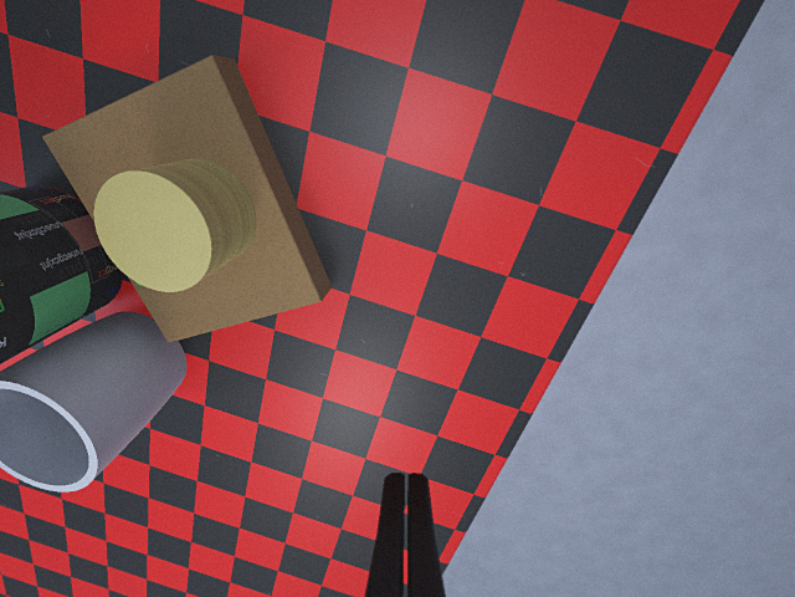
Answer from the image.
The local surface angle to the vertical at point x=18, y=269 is 0°.
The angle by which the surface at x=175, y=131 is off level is 0°.
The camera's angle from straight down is 26°.
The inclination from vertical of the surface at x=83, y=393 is 0°.
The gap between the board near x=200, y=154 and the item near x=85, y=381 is 0.9 cm.
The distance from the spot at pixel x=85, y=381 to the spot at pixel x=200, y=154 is 10.8 cm.
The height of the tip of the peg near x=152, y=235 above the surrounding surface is 3.6 cm.
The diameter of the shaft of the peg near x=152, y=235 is 4.4 cm.
